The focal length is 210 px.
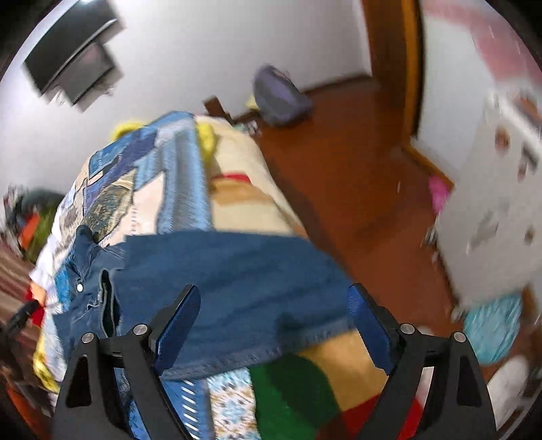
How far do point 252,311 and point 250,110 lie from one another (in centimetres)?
162.4

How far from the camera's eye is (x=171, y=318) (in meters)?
0.073

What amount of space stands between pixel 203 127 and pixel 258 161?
17.2cm

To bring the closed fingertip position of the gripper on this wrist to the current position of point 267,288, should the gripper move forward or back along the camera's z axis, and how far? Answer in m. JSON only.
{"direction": "forward", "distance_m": 0.077}

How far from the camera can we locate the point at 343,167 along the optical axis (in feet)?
3.230

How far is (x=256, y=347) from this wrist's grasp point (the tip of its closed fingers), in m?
0.082

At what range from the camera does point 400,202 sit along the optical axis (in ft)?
2.611

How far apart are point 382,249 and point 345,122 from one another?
904mm

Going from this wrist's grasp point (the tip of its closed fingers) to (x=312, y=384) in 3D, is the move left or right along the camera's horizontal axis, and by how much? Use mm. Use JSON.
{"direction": "right", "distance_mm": 32}

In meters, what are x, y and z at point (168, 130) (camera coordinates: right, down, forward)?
(-0.301, -0.282, 0.496)

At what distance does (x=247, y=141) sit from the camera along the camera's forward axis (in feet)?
1.769

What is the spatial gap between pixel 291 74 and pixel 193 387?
5.913ft

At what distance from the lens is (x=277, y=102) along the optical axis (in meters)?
1.188

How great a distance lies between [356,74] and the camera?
1.429 meters

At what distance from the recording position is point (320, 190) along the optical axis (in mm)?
950

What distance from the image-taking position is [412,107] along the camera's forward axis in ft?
2.172

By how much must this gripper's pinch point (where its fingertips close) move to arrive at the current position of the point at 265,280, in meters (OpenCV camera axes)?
(-0.009, 0.017, 0.083)

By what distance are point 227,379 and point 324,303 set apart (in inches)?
4.89

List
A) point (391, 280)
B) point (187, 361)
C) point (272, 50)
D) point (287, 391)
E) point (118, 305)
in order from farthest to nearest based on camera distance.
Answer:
1. point (272, 50)
2. point (391, 280)
3. point (118, 305)
4. point (187, 361)
5. point (287, 391)

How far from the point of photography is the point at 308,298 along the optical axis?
0.205 metres

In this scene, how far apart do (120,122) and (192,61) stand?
66.2 cm

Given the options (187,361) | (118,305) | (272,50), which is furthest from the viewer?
(272,50)

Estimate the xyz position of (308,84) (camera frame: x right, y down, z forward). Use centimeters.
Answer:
(29.7, -120.0, 141.4)

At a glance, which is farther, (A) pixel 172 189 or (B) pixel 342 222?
(B) pixel 342 222

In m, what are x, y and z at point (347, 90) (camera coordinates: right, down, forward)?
(0.627, -1.167, 1.402)

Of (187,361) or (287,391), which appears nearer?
(287,391)
